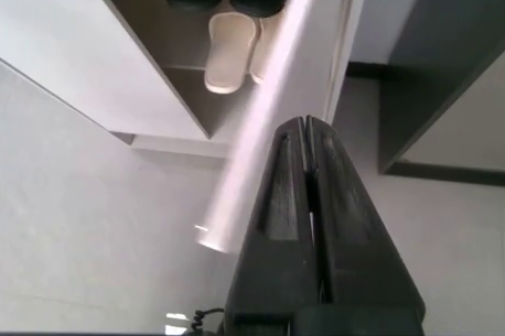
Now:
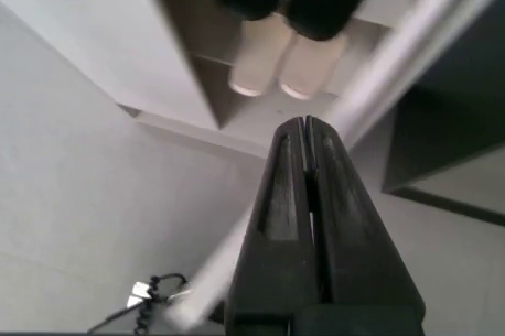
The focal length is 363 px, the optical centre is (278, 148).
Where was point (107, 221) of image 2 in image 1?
[118, 248]
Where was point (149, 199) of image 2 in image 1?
[155, 220]
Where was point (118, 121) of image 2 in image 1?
[116, 152]
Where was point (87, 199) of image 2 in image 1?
[97, 230]
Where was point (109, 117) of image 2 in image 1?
[107, 149]
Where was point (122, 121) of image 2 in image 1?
[120, 151]
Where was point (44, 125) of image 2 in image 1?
[47, 167]
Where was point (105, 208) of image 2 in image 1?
[114, 236]
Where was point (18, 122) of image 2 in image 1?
[22, 169]
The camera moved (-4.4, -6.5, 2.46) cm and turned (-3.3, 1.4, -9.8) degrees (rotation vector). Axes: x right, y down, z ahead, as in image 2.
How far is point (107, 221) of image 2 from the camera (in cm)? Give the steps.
Same point in image 1: (118, 248)
Lens distortion: small
Corrected for the turn = (118, 248) rotated by (3.3, -1.4, 9.8) degrees = (96, 198)
Shift in y = 198 - 221 = -23 px
Pixels from centre = 198 - 148 = 50 px
Depth = (focal length * move down - pixels from centre * move ahead) / shift = (363 * (-6.5) - 50 * 2.46) / (-23) = (-2359.5 - 123) / (-23) = -2482.5 / (-23) = 107.9 cm
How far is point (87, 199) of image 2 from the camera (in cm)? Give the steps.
Same point in image 1: (97, 230)
Lens distortion: small
Corrected for the turn = (97, 230) rotated by (3.3, -1.4, 9.8) degrees = (78, 177)
Shift in y = 177 - 199 = -22 px
Pixels from centre = 177 - 148 = 29 px
Depth = (focal length * move down - pixels from centre * move ahead) / shift = (363 * (-6.5) - 29 * 2.46) / (-22) = (-2359.5 - 71.34) / (-22) = -2430.84 / (-22) = 110.5 cm
